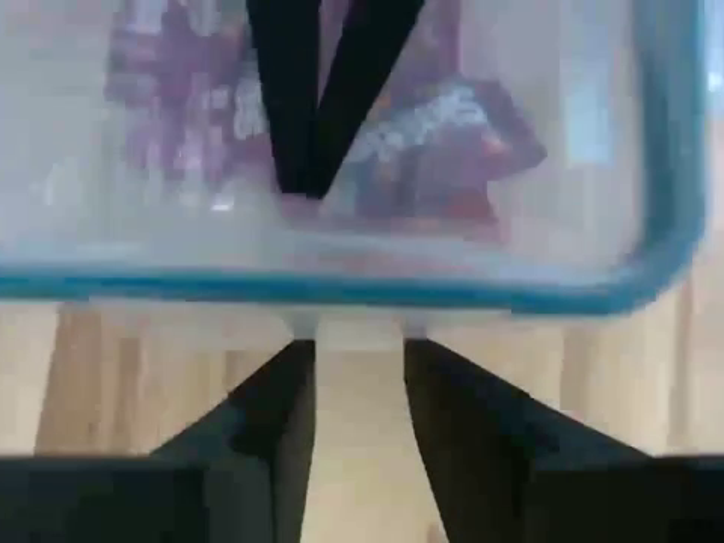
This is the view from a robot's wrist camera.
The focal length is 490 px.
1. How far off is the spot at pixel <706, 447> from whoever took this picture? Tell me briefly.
Measured from the camera, the spot at pixel <706, 447> is 20.4 cm away.
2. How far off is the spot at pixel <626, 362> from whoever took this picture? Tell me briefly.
Measured from the camera, the spot at pixel <626, 362> is 20.5 cm away.
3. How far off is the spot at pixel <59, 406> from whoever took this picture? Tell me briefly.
Measured from the camera, the spot at pixel <59, 406> is 15.6 cm away.
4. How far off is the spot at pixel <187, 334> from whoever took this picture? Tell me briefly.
Measured from the camera, the spot at pixel <187, 334> is 12.0 cm away.
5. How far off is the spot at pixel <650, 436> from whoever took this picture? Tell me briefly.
Measured from the camera, the spot at pixel <650, 436> is 20.0 cm away.
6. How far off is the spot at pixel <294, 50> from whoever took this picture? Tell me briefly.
Measured from the camera, the spot at pixel <294, 50> is 9.6 cm away.
